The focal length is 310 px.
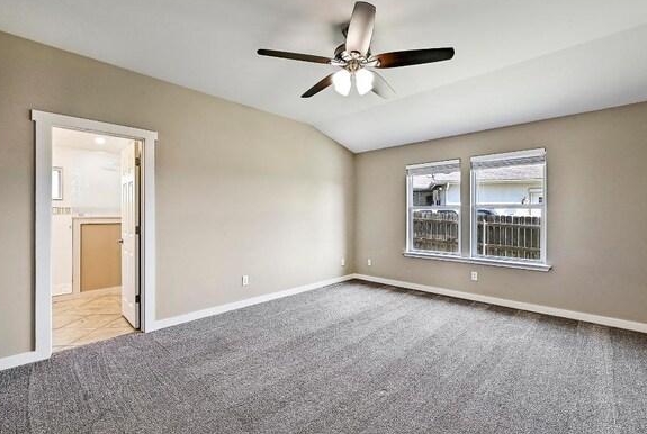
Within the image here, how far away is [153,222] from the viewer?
3.52m

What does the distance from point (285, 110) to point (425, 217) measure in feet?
9.47

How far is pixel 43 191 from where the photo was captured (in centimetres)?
286

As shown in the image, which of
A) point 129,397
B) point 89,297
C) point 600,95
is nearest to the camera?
point 129,397

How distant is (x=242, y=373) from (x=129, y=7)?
9.70ft

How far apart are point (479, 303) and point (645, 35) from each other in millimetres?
3377

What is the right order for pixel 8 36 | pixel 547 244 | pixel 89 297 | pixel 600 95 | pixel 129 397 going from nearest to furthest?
pixel 129 397 → pixel 8 36 → pixel 600 95 → pixel 547 244 → pixel 89 297

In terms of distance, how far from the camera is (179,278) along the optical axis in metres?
3.74

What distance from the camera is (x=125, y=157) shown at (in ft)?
13.2

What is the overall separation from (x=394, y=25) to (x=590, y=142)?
2890 mm

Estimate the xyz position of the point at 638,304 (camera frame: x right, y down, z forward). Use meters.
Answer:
(3.43, 0.94, 3.30)

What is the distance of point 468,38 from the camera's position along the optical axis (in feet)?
8.63

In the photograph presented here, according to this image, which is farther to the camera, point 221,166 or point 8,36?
point 221,166

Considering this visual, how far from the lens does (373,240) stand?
5.85 metres

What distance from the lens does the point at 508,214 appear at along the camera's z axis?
4.35 metres

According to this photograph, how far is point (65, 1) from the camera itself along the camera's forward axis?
7.52ft

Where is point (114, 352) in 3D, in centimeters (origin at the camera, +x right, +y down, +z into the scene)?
(-194, 126, 298)

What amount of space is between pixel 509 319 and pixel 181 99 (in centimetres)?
472

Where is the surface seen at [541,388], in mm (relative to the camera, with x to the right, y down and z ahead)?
(1607, 1256, 2267)

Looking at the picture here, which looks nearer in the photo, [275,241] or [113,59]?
[113,59]

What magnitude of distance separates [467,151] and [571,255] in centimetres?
191

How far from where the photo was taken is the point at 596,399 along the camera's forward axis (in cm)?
212

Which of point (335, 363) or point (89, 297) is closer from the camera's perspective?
point (335, 363)
